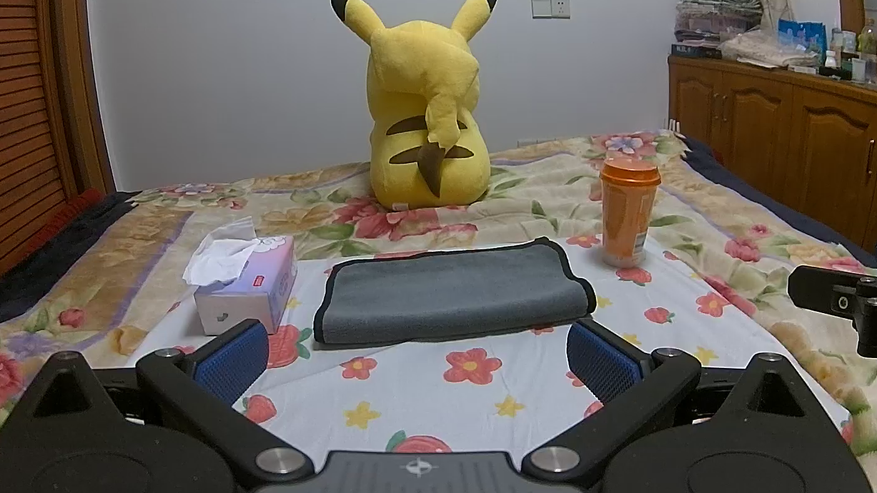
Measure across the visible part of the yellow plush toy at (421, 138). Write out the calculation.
True size: about 36.1 cm
Endpoints: (415, 21), (425, 206)
Apparent size = sqrt((425 - 415)^2 + (206 - 21)^2) = 185 px
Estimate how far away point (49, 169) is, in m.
0.74
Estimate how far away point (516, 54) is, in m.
1.83
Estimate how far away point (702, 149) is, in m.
1.09
